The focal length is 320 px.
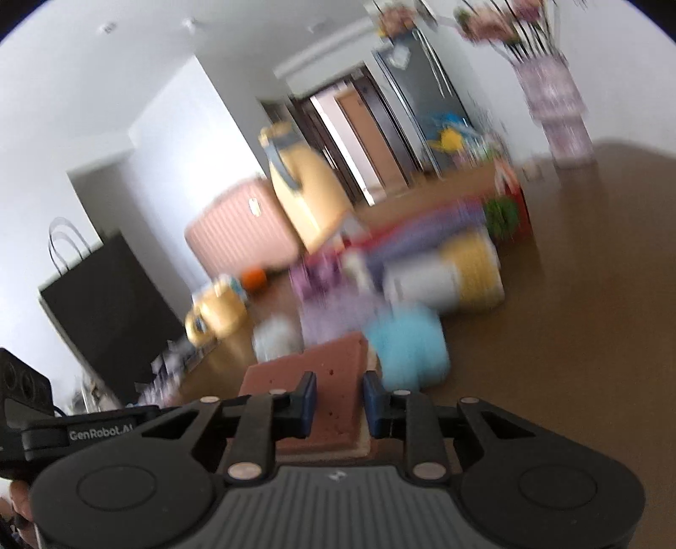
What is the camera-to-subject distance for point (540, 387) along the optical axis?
0.178 meters

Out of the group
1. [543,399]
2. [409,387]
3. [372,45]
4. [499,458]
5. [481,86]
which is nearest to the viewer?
[499,458]

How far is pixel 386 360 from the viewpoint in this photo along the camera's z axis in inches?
9.41

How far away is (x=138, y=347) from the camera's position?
1.970 ft

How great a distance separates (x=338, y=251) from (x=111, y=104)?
340.1cm

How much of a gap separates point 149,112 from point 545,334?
13.234 feet

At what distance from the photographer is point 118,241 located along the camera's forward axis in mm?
599

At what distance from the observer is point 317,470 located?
6.1 centimetres

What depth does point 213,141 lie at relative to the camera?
2720 millimetres

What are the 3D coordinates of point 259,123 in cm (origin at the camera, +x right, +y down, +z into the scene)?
(-88.9, -202.1, 303.3)

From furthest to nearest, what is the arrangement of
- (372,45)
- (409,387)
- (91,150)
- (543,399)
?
(372,45) > (91,150) > (409,387) > (543,399)

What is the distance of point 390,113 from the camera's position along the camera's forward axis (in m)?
4.098

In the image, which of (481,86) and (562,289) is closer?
(562,289)

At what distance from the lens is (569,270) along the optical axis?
0.825 feet

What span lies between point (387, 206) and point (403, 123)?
437.6cm

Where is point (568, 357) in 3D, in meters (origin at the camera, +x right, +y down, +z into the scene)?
(0.166, 0.039, 0.182)

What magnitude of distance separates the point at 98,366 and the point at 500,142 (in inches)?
93.02

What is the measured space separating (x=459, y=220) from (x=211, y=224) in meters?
0.665

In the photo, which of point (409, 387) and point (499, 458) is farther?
point (409, 387)

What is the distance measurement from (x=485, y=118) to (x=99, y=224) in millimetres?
5074

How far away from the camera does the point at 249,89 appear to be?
302.4 cm

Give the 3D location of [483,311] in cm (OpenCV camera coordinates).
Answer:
(13.7, 0.7, 27.9)

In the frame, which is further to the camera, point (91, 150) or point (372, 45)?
point (372, 45)
